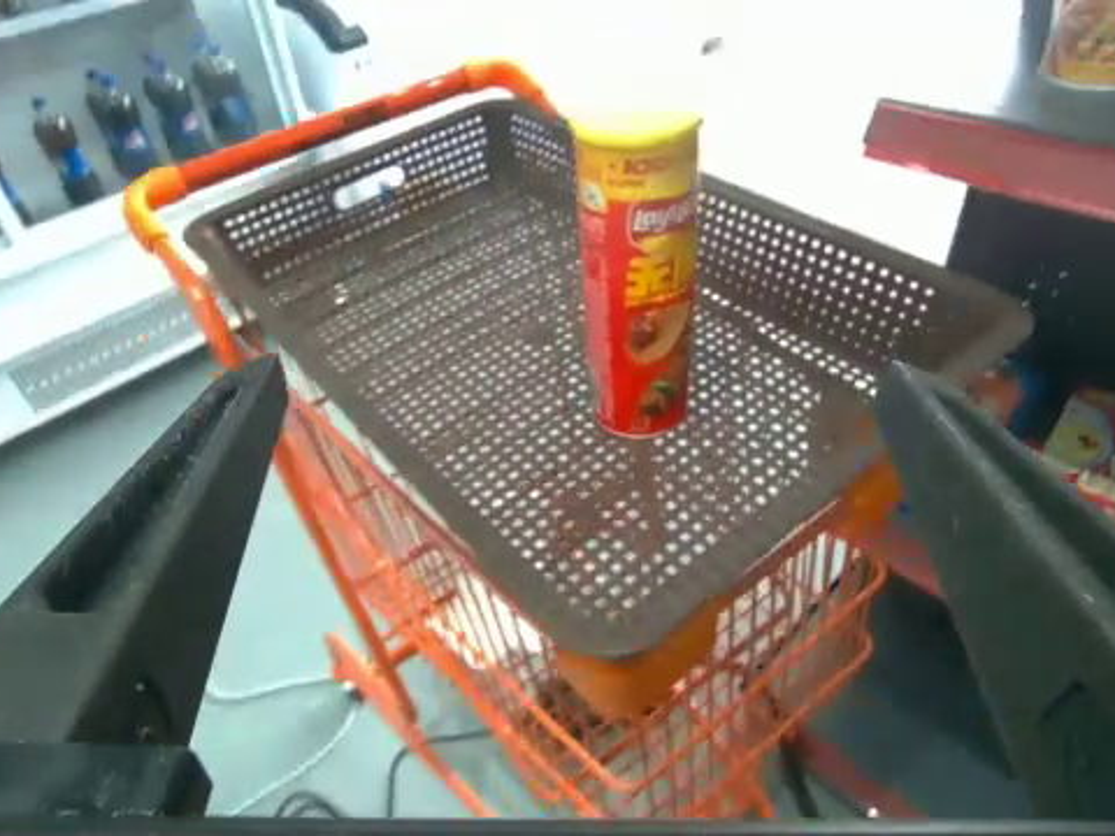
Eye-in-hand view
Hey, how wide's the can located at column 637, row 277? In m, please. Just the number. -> 0.062
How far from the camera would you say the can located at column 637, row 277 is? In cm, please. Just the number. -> 41.9
